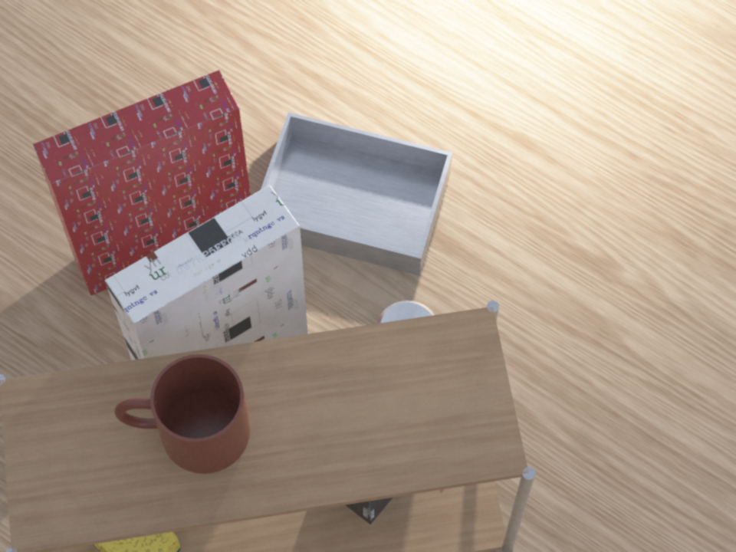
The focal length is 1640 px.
Is the gap between the camera and the box at (x=216, y=284) smaller than 9ft? Return a boolean.
True
Which of the mug at (x=195, y=412) or the tray at (x=359, y=191) is the shorter distance from the camera?
The mug
Length of the straight line joining the tray at (x=359, y=191) and the box at (x=216, y=284)?
About 1.3ft
Checking: how far is pixel (x=318, y=126) from my camera right now?
About 6.3ft
Work out how far pixel (x=320, y=224) is from the camera's viewpoint.
About 6.2ft
How far is pixel (x=66, y=190) from where the picture was taken?
About 5.4ft
